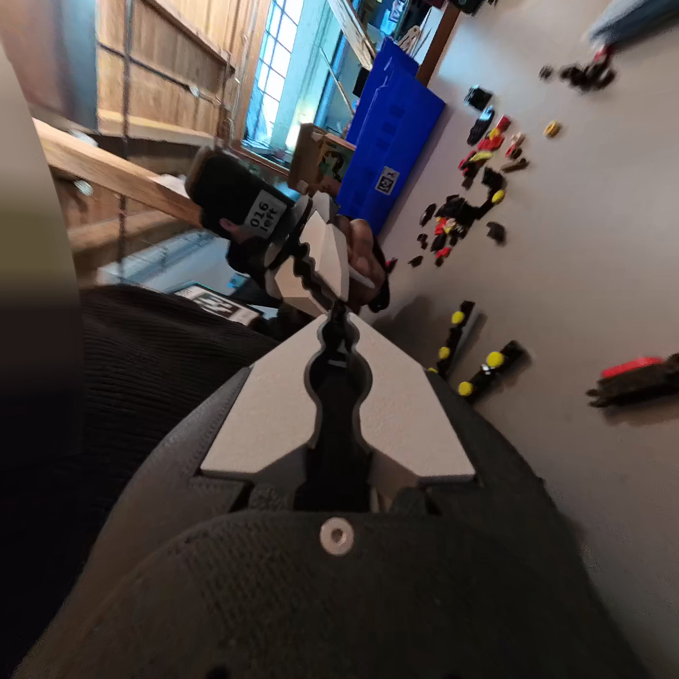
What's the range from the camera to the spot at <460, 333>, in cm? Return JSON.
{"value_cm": 18.1}
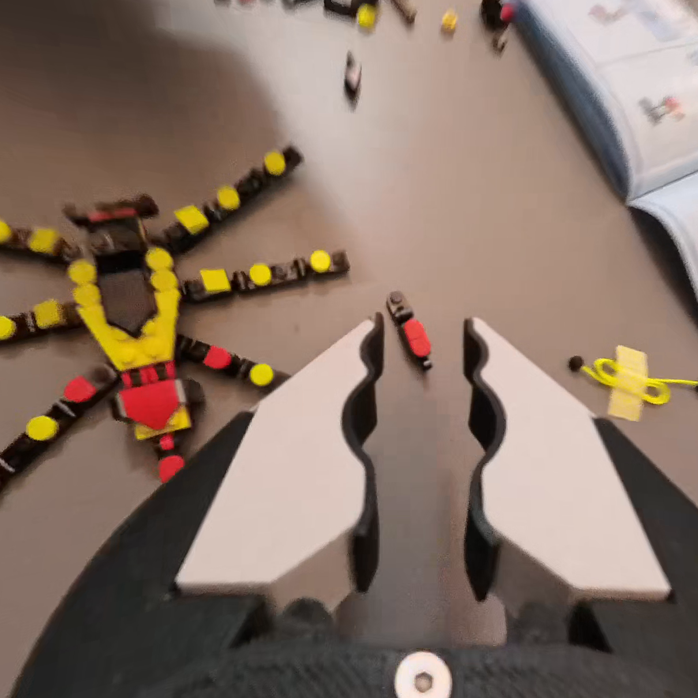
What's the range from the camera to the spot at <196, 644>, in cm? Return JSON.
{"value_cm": 6.0}
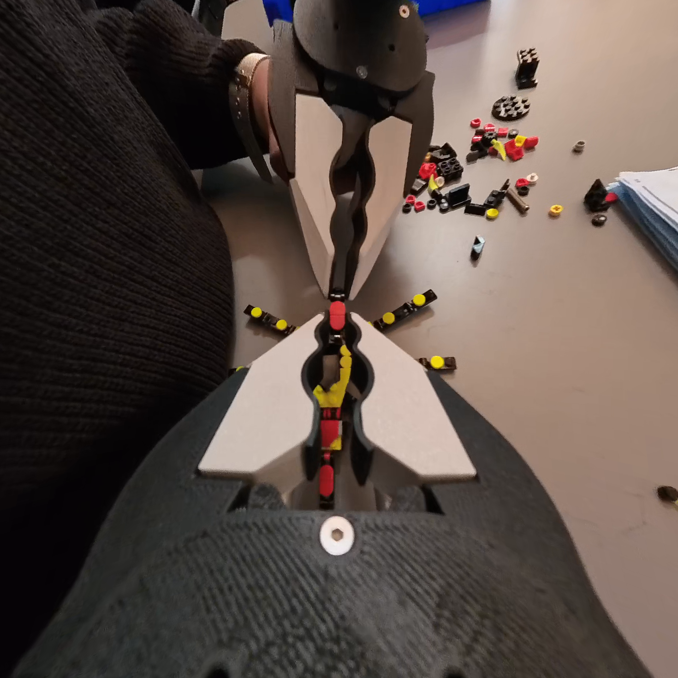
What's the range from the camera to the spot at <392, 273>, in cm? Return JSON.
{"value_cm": 22.4}
